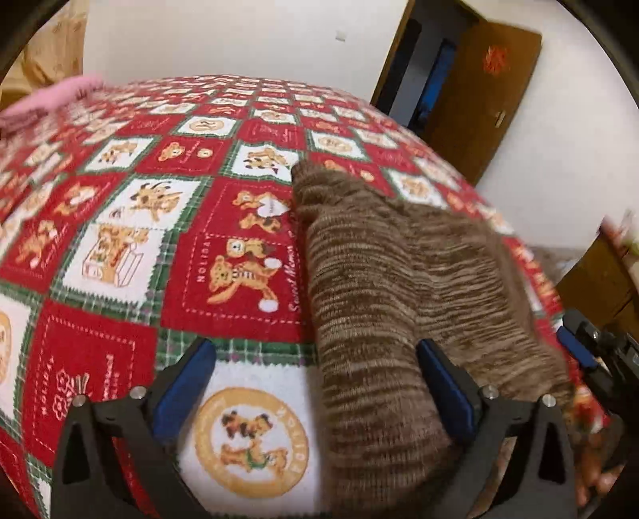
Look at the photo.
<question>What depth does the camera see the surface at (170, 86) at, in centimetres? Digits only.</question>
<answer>53.7</answer>
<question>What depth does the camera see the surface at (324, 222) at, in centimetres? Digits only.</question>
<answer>13.0</answer>
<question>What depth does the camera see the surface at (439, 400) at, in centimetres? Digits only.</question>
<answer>7.6</answer>
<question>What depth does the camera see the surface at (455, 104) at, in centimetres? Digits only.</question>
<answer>165.6</answer>
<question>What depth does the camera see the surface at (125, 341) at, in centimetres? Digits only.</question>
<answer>9.1</answer>
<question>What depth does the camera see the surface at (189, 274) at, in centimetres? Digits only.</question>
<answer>12.8</answer>
